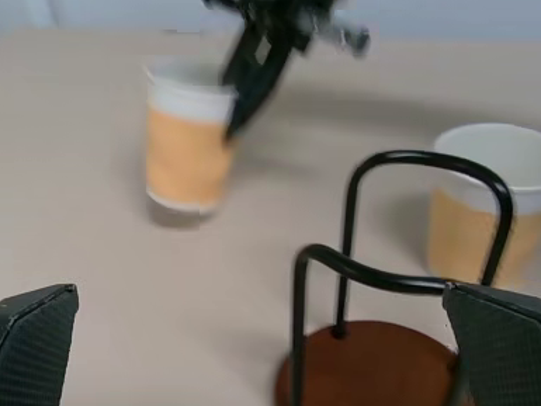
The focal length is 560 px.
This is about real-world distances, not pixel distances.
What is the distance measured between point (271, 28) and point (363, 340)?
0.19 meters

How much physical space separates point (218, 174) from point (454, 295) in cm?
28.8

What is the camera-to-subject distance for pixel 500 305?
0.294ft

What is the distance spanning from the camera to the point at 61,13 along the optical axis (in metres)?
0.90

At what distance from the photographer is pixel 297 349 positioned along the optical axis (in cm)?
23.1

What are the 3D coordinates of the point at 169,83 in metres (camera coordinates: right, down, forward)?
(-0.065, -0.076, 0.356)

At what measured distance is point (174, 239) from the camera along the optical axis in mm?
394

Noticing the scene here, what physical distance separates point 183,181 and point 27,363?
30.5cm

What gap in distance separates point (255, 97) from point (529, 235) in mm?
175

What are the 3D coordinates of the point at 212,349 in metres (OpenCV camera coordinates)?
(-0.033, 0.083, 0.307)

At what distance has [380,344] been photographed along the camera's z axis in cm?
29.9

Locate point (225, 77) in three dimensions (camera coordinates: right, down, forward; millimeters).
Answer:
(-30, -80, 366)

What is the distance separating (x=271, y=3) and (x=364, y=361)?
0.694ft

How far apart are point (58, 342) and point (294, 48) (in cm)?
30.3

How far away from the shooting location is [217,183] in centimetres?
38.5

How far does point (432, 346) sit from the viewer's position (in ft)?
0.99

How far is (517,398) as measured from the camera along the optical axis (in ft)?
0.27

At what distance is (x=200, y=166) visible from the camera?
0.37 m
